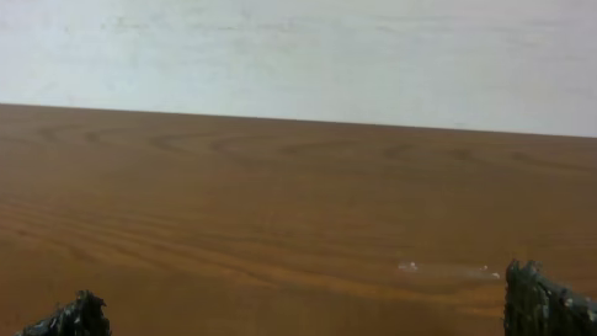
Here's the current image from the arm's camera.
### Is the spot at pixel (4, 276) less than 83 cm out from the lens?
Yep

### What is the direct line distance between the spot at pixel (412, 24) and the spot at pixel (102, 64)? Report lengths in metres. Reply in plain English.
The real-world distance between the spot at pixel (412, 24) and the spot at pixel (102, 64) is approximately 0.496 m.

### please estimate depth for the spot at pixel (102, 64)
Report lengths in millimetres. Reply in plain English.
From the viewpoint of this photo, the spot at pixel (102, 64) is 663 mm away.

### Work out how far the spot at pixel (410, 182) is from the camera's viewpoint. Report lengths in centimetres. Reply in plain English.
The camera is separated from the spot at pixel (410, 182) by 47.2 cm.

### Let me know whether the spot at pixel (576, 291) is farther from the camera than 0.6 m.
Nope

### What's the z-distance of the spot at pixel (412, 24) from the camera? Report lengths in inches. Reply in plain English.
The spot at pixel (412, 24) has a depth from the camera of 21.3 in.

